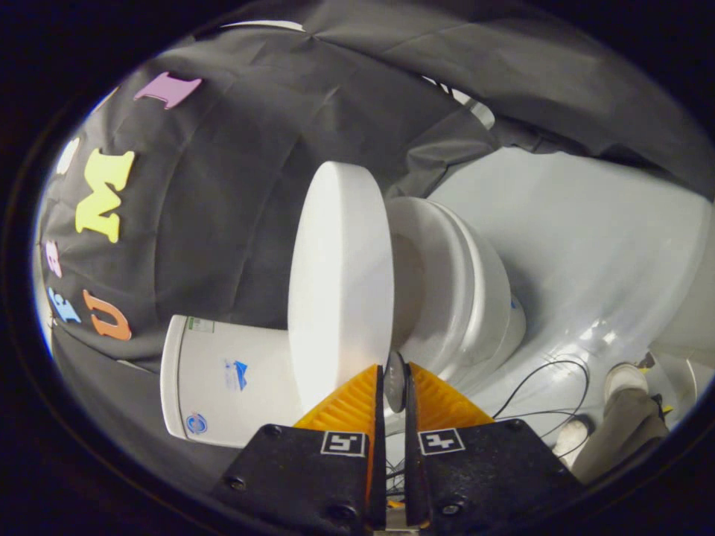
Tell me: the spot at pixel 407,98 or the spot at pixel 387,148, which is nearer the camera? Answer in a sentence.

The spot at pixel 407,98 is closer to the camera.

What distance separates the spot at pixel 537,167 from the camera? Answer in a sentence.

The depth is 0.535 meters.

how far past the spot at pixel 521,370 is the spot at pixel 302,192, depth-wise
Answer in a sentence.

My estimate is 0.457 meters.

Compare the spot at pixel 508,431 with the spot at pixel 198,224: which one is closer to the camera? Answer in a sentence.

The spot at pixel 508,431 is in front.

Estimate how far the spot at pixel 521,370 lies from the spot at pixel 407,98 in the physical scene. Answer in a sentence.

They're about 1.033 meters apart.

